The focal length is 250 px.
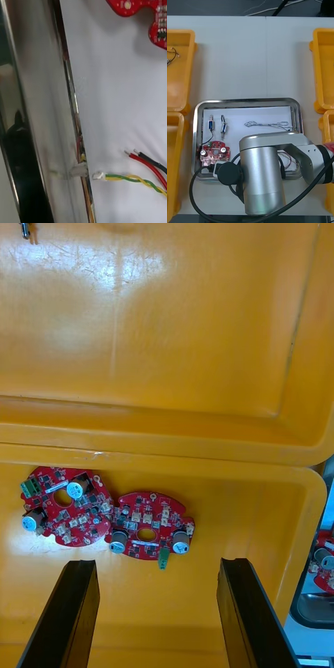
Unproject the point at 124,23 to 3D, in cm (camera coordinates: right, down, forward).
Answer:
(1.5, -3.2, 9.4)

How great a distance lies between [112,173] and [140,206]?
2.1 cm

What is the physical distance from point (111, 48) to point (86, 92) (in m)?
0.019

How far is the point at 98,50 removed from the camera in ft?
0.317

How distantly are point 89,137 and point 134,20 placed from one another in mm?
49

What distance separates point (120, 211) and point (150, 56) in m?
0.071

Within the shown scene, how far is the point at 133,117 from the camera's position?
103mm

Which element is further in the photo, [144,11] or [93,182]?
[93,182]

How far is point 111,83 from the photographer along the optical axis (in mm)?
100

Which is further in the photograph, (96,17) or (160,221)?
(160,221)

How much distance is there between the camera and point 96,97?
0.102m

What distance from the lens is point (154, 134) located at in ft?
0.344

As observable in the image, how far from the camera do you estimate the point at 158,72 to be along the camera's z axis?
0.098 m

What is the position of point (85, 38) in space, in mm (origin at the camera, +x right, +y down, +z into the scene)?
(1, -27, 96)

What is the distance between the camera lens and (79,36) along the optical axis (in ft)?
0.314

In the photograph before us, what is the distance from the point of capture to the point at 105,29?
95mm

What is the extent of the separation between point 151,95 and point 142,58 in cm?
1.5

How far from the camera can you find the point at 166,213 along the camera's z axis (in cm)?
11.6

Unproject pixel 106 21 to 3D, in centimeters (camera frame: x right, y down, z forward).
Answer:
(0.8, -3.3, 9.4)
